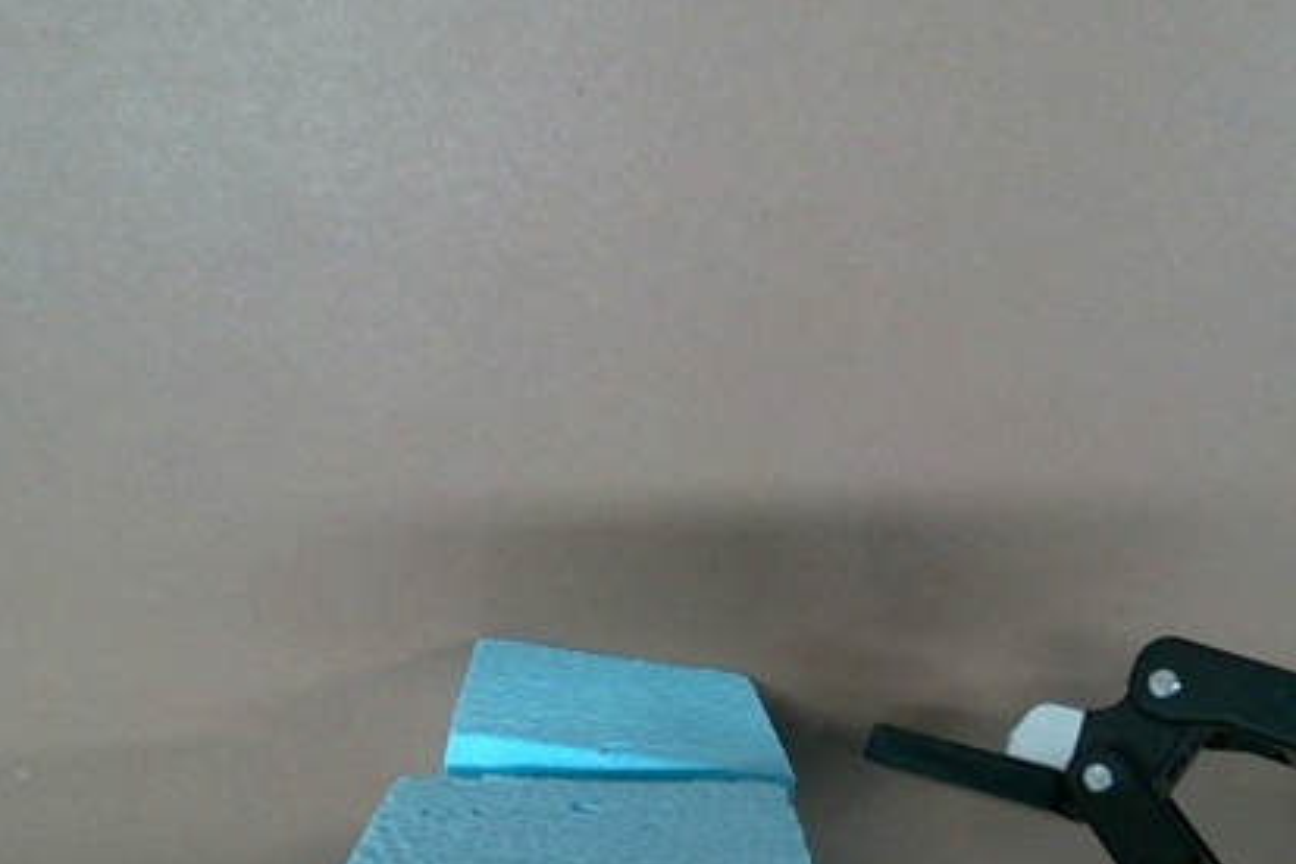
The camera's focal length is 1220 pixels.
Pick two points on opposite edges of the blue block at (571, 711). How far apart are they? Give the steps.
True size ≈ 5.6 cm
Edge pixels: (457, 706), (767, 721)
Size in pixels = √((767 − 457)² + (721 − 706)²) = 310 px
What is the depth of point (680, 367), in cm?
24.7
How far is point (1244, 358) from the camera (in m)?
0.26
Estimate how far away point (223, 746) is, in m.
0.26
